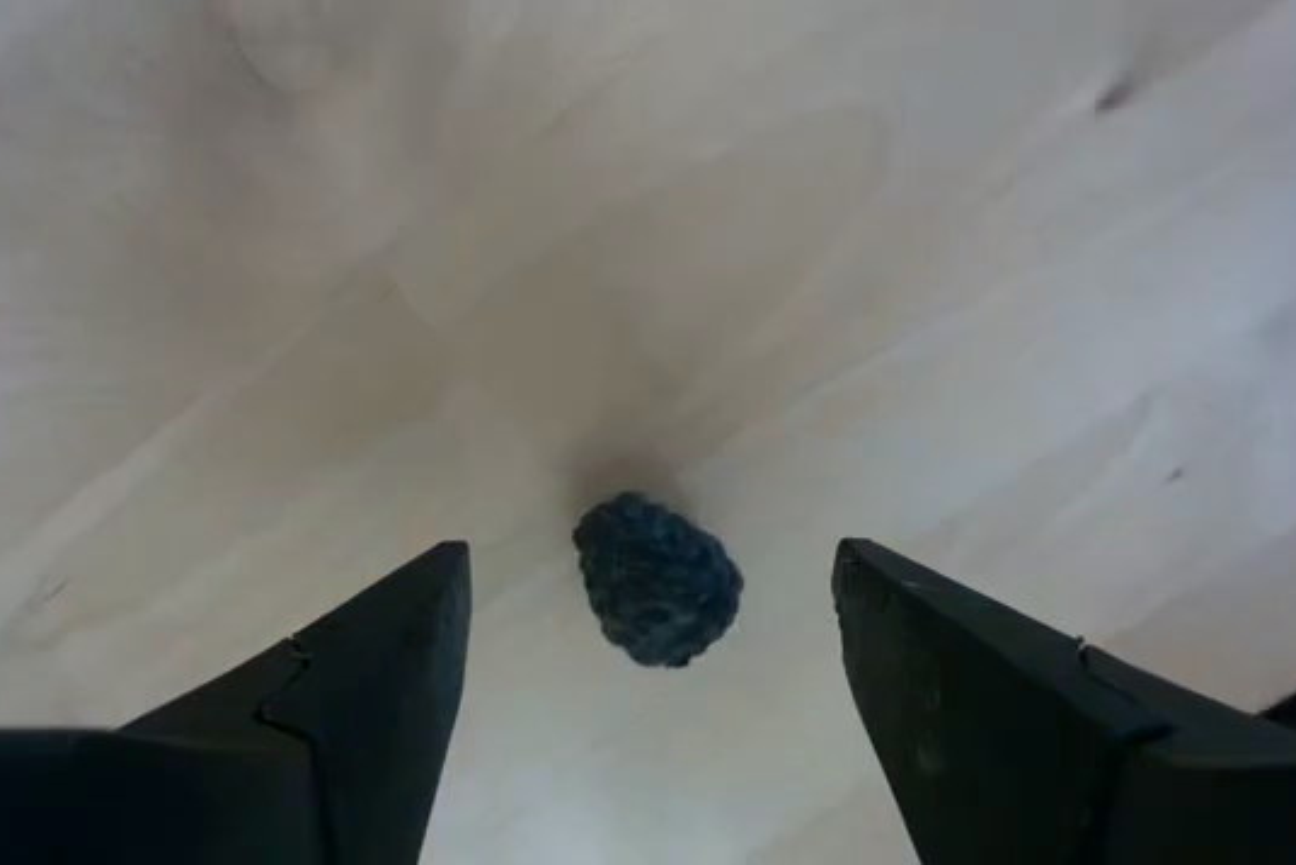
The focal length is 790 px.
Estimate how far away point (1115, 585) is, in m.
0.162
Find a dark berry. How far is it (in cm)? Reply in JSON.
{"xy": [655, 577], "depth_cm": 12.3}
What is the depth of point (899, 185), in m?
0.121
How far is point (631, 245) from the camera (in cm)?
11.8
